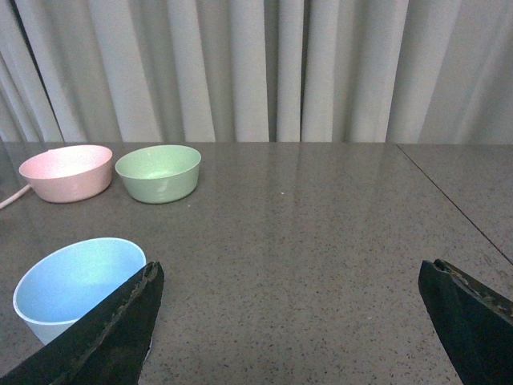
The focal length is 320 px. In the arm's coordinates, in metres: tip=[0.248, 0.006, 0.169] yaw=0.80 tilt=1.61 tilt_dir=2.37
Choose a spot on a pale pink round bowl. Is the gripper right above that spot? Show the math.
Pale pink round bowl: at (90, 172)
Where the gripper would land: below the picture
Gap right in the picture ≈ -0.237 m
Gap up in the picture ≈ 0.318 m
Picture right, in the arm's axes = (cos(yaw), sin(yaw)) = (cos(0.80), sin(0.80)) = (0.697, 0.717)
Picture up, in the arm's axes = (-sin(yaw), cos(yaw)) = (-0.717, 0.697)
Move = gap right · picture right + gap up · picture up = -0.237 · (0.697, 0.717) + 0.318 · (-0.717, 0.697) = (-0.393, 0.052) m
New position = tip + move = (0.248, 0.006) + (-0.393, 0.052) = (-0.145, 0.058) m
Distance to move = √((-0.393)² + 0.052²) = 0.396 m
Lined up (within 0.02 m)? 0.396 ≥ 0.02, so no
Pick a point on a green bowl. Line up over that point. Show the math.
Green bowl: at (166, 180)
Where the gripper would land: below the picture
Gap right in the picture ≈ -0.127 m
Gap up in the picture ≈ 0.295 m
Picture right, in the arm's axes = (cos(yaw), sin(yaw)) = (cos(0.80), sin(0.80)) = (0.697, 0.717)
Picture up, in the arm's axes = (-sin(yaw), cos(yaw)) = (-0.717, 0.697)
Move = gap right · picture right + gap up · picture up = -0.127 · (0.697, 0.717) + 0.295 · (-0.717, 0.697) = (-0.300, 0.115) m
New position = tip + move = (0.248, 0.006) + (-0.300, 0.115) = (-0.052, 0.121) m
Distance to move = √((-0.300)² + 0.115²) = 0.321 m
Already lined up (within 0.02 m)? 0.321 ≥ 0.02, so no
